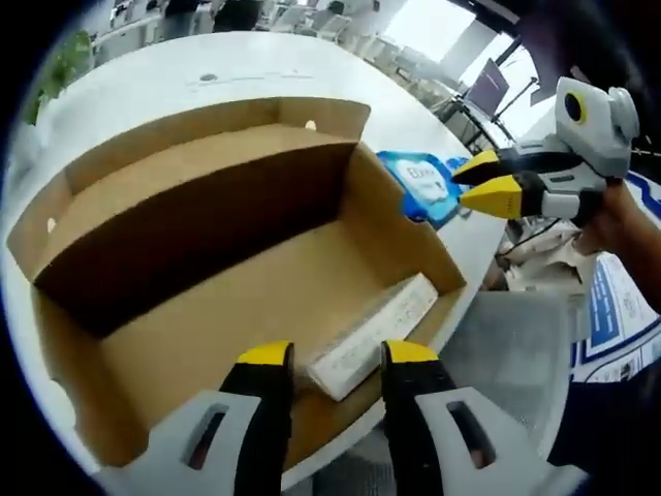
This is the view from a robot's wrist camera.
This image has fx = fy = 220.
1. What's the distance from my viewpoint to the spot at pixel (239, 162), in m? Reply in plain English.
The spot at pixel (239, 162) appears at a camera distance of 0.118 meters.
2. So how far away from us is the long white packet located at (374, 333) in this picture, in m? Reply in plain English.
The long white packet located at (374, 333) is at a depth of 0.132 meters.
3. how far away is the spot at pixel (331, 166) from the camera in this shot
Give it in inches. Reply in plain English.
From the viewpoint of this photo, the spot at pixel (331, 166) is 7.1 inches away.
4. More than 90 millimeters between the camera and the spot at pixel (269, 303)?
yes
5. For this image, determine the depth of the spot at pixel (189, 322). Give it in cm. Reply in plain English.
From the viewpoint of this photo, the spot at pixel (189, 322) is 13.8 centimeters away.
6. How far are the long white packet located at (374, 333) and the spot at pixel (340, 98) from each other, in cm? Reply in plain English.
The straight-line distance between the long white packet located at (374, 333) and the spot at pixel (340, 98) is 46.0 centimeters.
